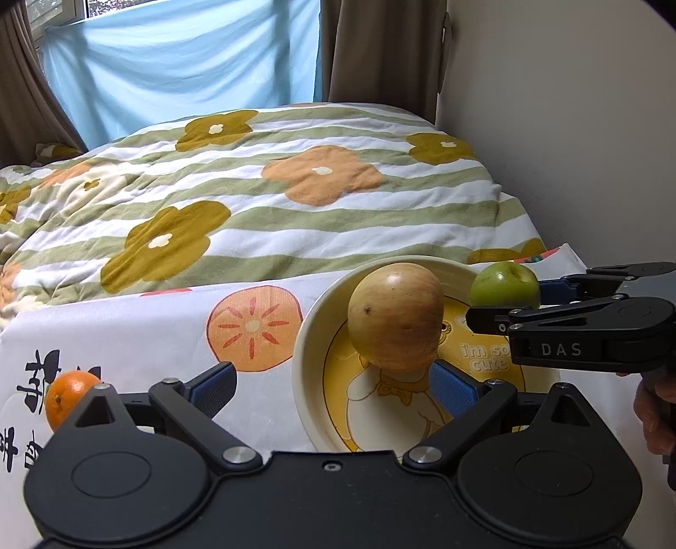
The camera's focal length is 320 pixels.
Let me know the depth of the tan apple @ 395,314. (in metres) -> 0.181 meters
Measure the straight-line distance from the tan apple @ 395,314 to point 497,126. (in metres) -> 1.038 meters
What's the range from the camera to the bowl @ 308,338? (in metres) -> 0.211 meters
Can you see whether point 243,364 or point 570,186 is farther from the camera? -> point 570,186
